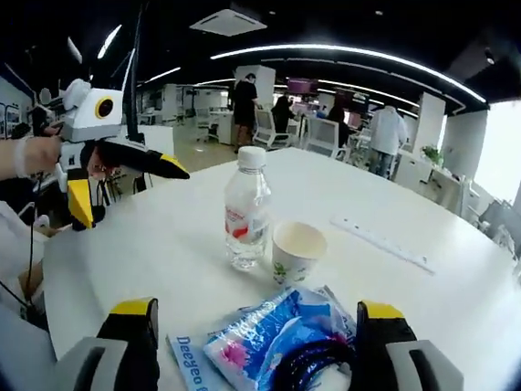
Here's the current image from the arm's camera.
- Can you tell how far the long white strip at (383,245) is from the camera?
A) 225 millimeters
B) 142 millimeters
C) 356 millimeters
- C
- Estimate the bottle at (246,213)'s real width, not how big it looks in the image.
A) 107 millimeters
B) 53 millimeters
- B
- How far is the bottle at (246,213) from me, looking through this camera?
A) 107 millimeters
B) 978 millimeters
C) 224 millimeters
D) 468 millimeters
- C
